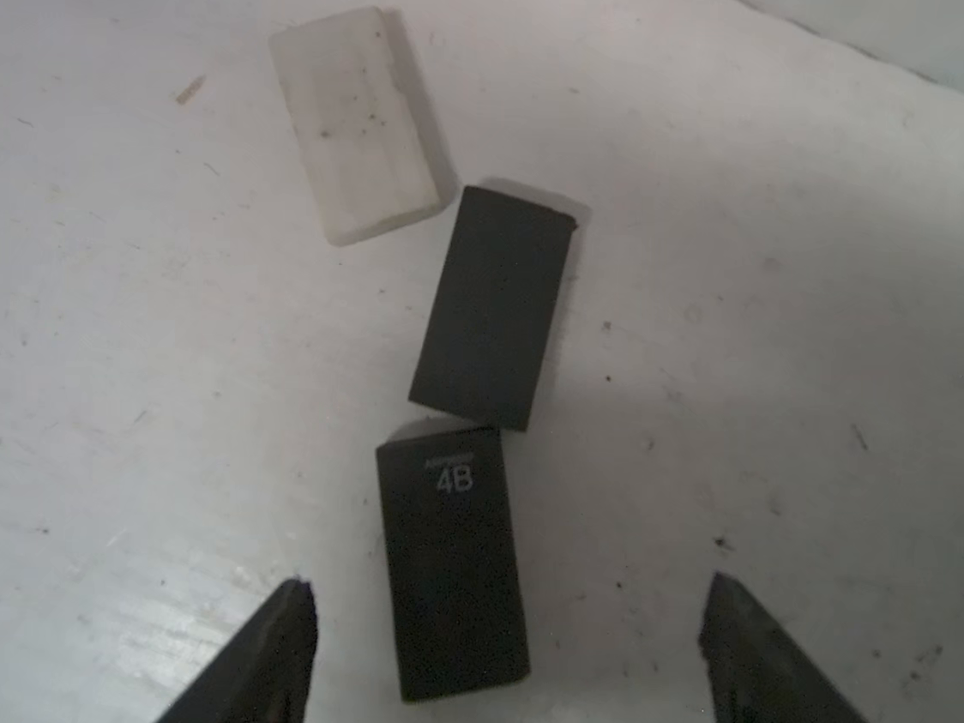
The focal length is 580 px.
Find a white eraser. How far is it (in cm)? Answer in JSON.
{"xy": [359, 123], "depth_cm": 12.3}
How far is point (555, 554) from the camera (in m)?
0.123
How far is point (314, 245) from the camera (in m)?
0.130
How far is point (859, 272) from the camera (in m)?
0.136
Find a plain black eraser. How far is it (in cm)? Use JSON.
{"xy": [494, 308], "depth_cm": 12.0}
